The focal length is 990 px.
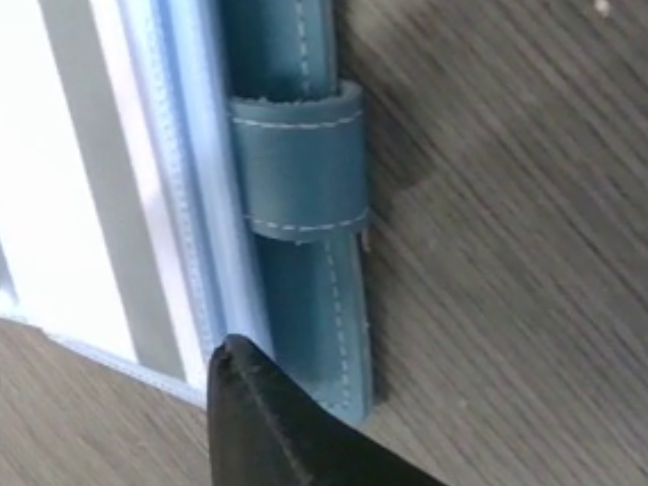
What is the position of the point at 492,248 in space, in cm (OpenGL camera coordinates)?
(2.4, -0.1, -15.4)

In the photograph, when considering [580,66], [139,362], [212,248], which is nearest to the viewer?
[580,66]

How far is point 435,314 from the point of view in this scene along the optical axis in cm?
16.5

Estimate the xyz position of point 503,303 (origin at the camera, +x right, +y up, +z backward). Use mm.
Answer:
(26, -9, -158)

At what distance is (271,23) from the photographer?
145 mm

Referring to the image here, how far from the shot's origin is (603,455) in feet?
0.534

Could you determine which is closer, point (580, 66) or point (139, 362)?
point (580, 66)

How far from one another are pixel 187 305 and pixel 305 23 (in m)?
0.052

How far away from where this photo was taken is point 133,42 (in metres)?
0.144

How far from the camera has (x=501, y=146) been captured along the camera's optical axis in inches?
5.71

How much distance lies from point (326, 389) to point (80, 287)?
0.049m

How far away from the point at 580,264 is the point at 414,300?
28mm

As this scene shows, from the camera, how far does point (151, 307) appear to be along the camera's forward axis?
172mm

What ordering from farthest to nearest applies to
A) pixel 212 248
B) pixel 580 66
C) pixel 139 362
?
pixel 139 362 > pixel 212 248 > pixel 580 66

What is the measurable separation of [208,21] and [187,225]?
3.4cm

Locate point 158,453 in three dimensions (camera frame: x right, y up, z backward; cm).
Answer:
(-3.8, -4.8, -22.2)

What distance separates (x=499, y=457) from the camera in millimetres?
173

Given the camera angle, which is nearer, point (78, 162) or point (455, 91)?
point (455, 91)

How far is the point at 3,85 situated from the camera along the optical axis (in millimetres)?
167

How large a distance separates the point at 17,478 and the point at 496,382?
15.2 cm

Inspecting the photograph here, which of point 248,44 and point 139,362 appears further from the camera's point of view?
point 139,362

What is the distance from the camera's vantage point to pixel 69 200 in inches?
6.78
